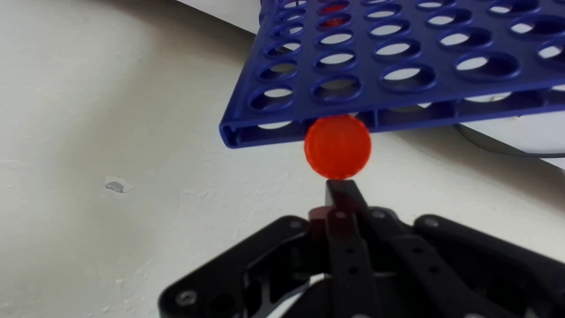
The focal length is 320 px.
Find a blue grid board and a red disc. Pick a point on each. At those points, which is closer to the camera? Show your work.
Blue grid board: pixel (363, 58), depth ≈ 18.4 cm
Red disc: pixel (338, 138), depth ≈ 15.0 cm
Depths: 15.0 < 18.4
Closer to the camera: red disc
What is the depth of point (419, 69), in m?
0.17
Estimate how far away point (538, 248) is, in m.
0.46
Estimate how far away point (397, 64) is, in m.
0.17
